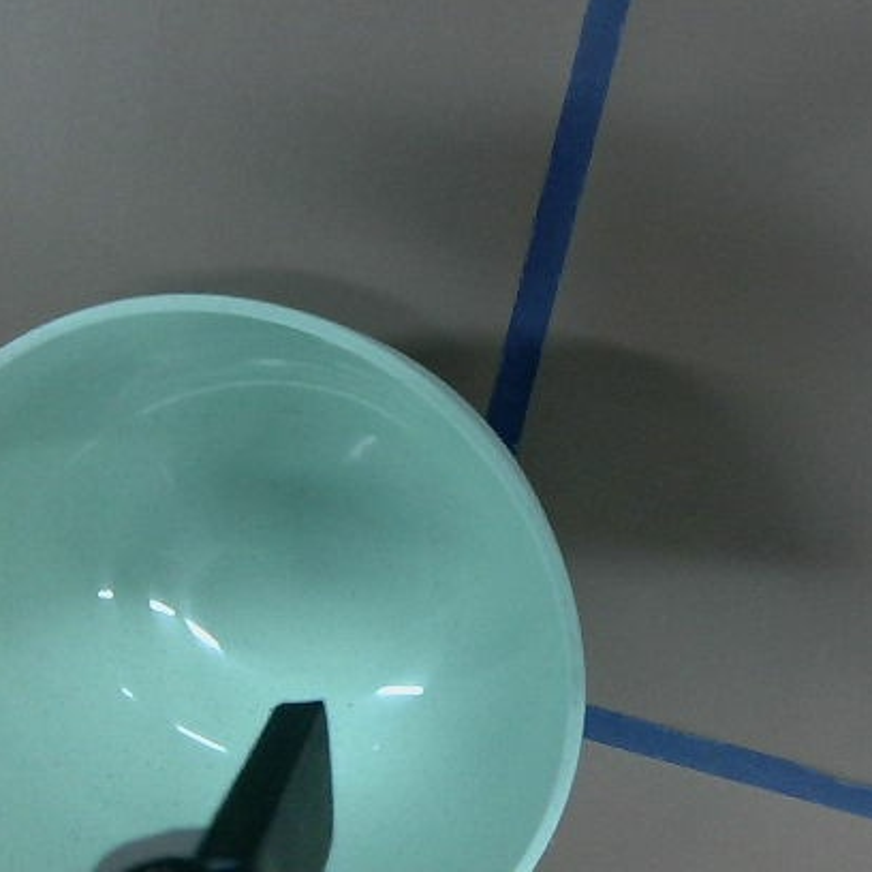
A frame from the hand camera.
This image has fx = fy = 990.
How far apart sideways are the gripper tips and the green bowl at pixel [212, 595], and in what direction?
10.0cm left

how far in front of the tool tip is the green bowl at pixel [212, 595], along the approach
About 9.4cm

